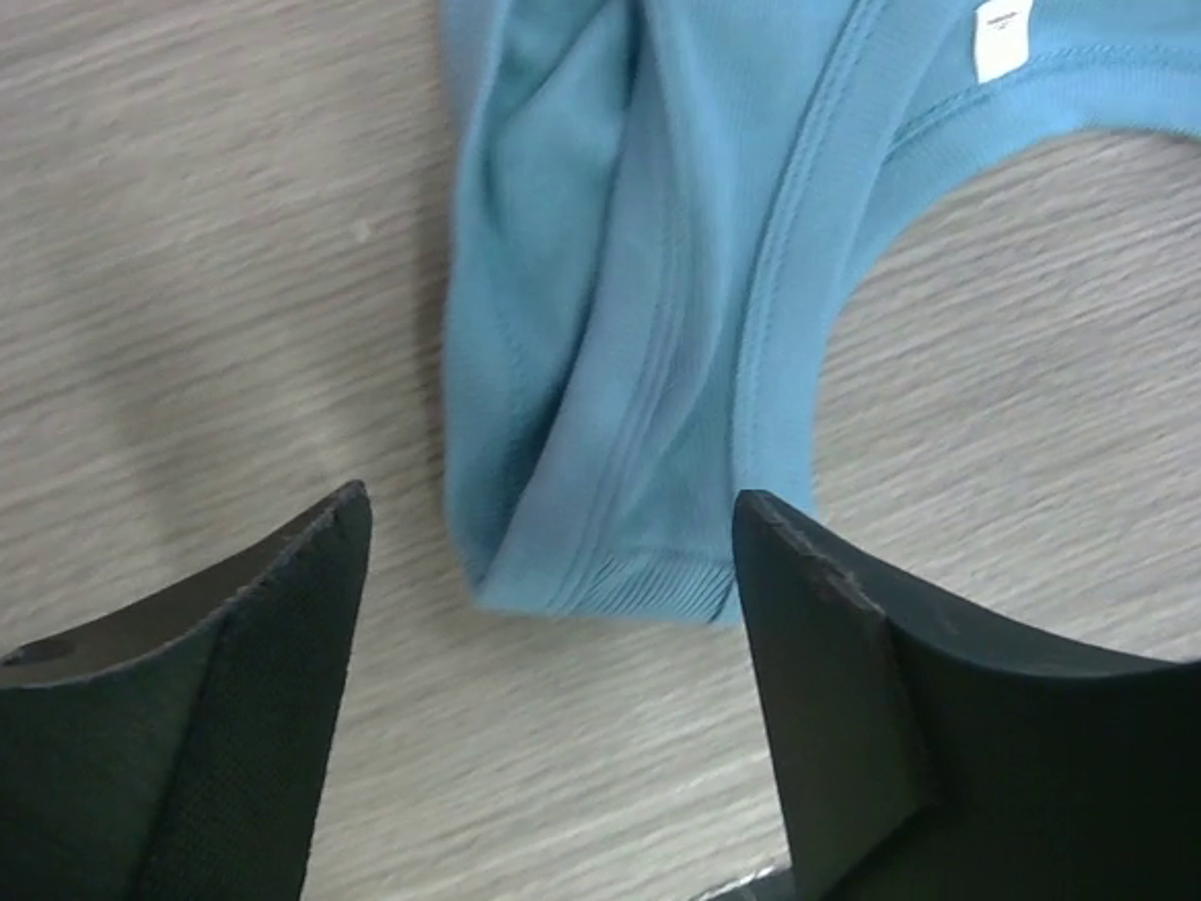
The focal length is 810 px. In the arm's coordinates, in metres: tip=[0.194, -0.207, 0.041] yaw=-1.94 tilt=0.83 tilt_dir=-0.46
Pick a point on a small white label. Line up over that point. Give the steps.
Small white label: pixel (1002, 17)
Spot straight below the gripper: (555, 503)
Error right in the picture ≈ 0.093 m
Error up in the picture ≈ 0.098 m
Picture right, in the arm's axes = (cos(yaw), sin(yaw)) = (cos(-1.94), sin(-1.94)) = (-0.361, -0.933)
Picture up, in the arm's axes = (-sin(yaw), cos(yaw)) = (0.933, -0.361)
Move = error right × picture right + error up × picture up = 0.093 × (-0.361, -0.933) + 0.098 × (0.933, -0.361) = (0.058, -0.122) m
New position = tip + move = (0.194, -0.207) + (0.058, -0.122) = (0.252, -0.329) m
Distance to move = √(0.058² + (-0.122)²) = 0.135 m
Lined up before the move (within 0.02 m)? 0.135 ≥ 0.02, so no
